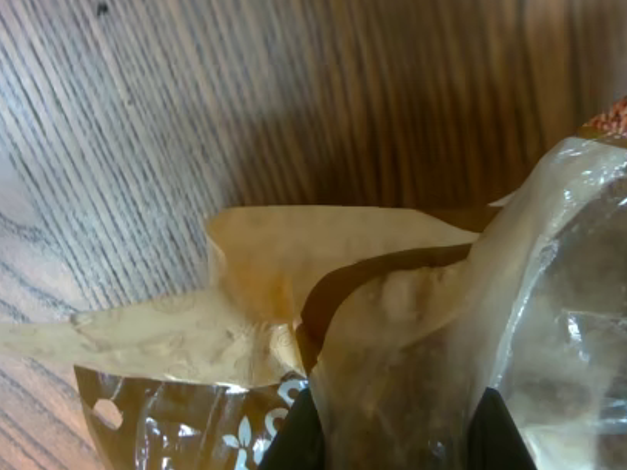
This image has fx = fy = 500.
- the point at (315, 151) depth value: 14.5cm
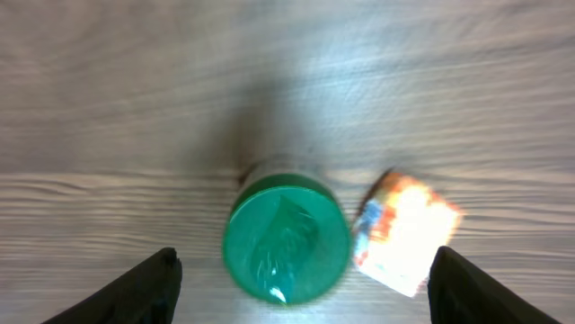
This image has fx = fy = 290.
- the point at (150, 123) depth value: 21.4cm
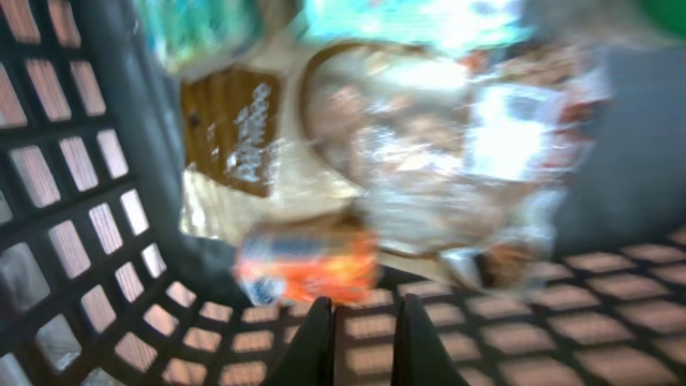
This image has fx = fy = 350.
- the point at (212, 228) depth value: 22.6cm
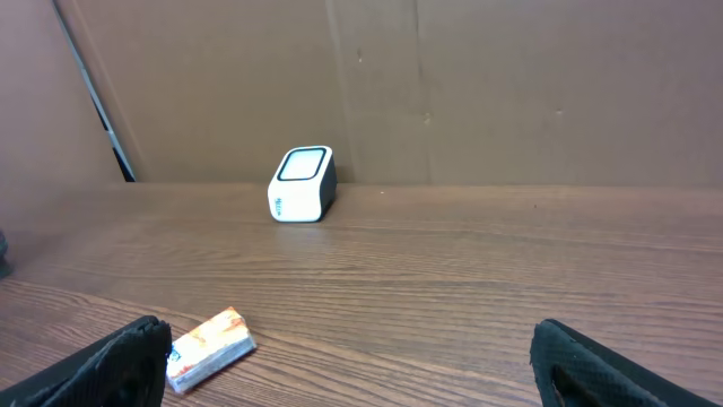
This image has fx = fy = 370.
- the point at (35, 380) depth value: 6.0cm
